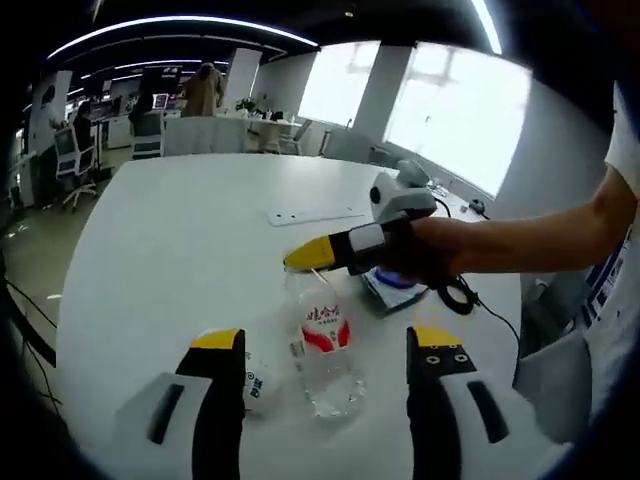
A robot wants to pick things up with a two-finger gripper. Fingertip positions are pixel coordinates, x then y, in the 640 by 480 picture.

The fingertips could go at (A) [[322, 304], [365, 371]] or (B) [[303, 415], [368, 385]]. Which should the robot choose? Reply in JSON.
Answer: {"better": "A", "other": "slips"}

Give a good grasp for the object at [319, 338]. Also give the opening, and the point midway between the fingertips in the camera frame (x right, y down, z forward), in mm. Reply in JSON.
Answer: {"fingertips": [[285, 347], [358, 339]], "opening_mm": 71, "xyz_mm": [-1, 95, 171]}

